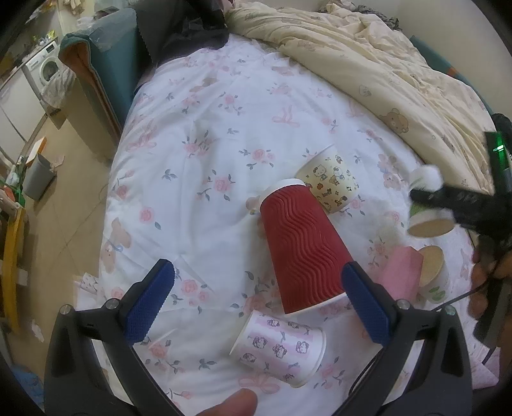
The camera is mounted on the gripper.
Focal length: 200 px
To get the red ribbed cup at pixel (310, 254) to the patterned white cup at pixel (281, 348), which way does it have to go in the frame: down or up?
=> down
Is the red ribbed cup at pixel (310, 254) thinner than 20 centimeters across?
=> yes
